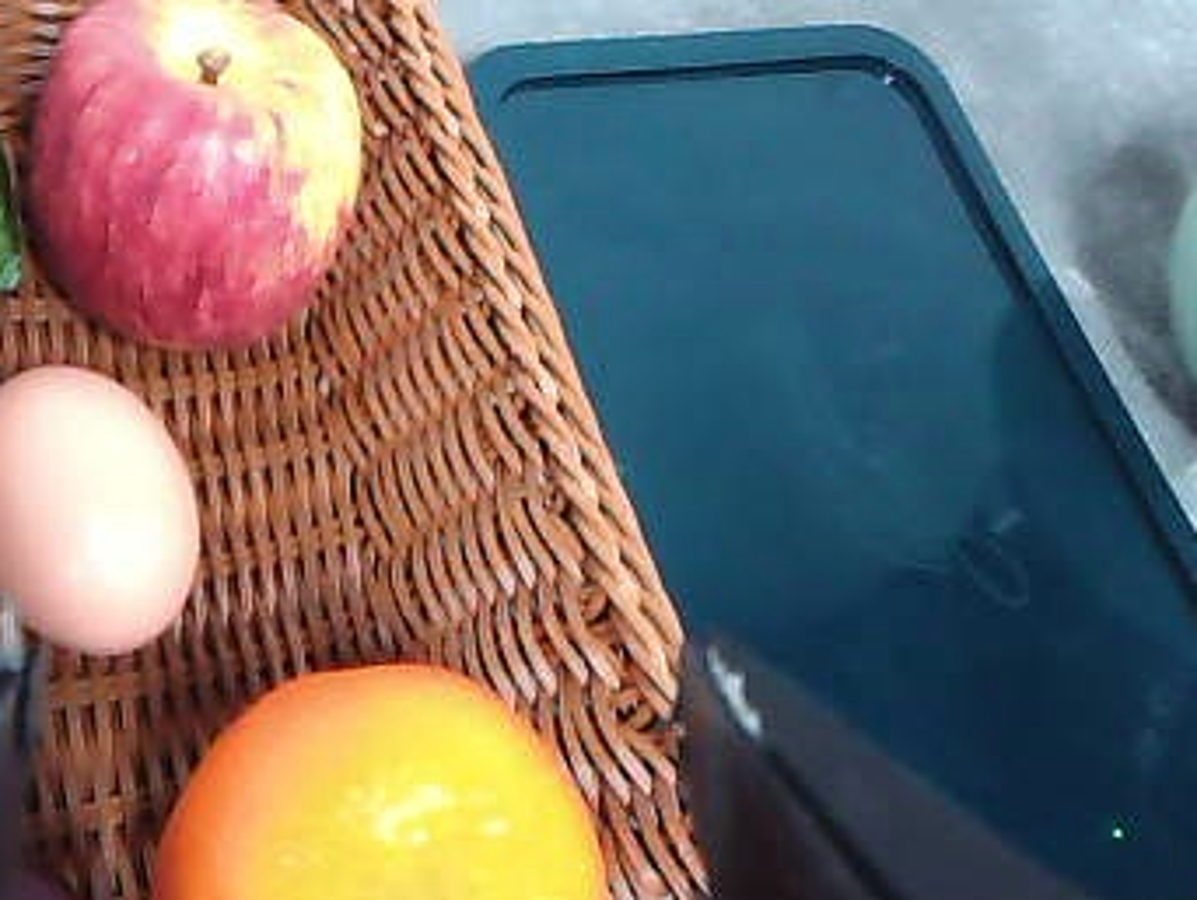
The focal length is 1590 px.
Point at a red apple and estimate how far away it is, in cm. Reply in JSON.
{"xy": [194, 183], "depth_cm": 31.1}
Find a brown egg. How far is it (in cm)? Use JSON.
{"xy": [75, 481], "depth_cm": 30.1}
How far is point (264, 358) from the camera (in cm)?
37.1
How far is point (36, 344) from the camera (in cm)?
35.8
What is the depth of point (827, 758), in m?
0.10
